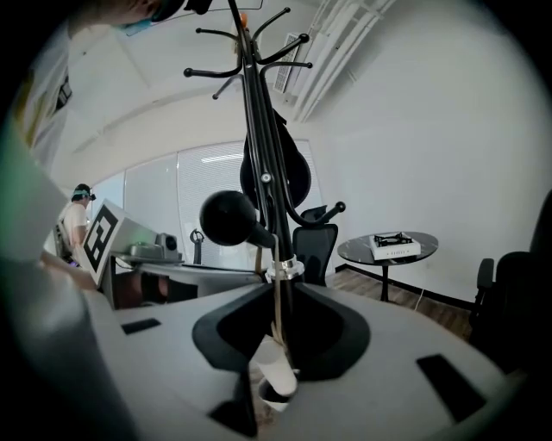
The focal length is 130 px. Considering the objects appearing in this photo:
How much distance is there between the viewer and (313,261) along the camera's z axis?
3.302ft

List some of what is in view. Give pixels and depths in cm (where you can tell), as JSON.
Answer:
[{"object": "cord", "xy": [277, 304]}, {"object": "round side table", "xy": [359, 251], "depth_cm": 87.0}]

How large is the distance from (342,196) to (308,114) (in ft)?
5.07

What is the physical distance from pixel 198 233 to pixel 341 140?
7.769 feet

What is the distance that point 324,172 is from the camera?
2.08 meters

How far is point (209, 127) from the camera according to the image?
167.8 cm

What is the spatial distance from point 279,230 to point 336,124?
7.501ft

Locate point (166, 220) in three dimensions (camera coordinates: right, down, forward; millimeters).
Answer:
(-1654, 37, 1540)

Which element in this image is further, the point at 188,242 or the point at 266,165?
the point at 188,242

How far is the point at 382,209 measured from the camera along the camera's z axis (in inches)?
50.92

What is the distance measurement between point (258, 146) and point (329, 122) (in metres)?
2.36

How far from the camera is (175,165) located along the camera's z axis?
1.58m

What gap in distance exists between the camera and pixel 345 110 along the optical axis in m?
1.43

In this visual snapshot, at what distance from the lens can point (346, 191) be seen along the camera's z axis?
1.81 metres

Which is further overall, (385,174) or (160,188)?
(160,188)

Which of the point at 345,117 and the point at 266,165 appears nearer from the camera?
the point at 266,165

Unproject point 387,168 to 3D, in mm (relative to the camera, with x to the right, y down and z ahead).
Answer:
(1183, -549, 1129)

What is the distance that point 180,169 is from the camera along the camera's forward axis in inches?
62.94
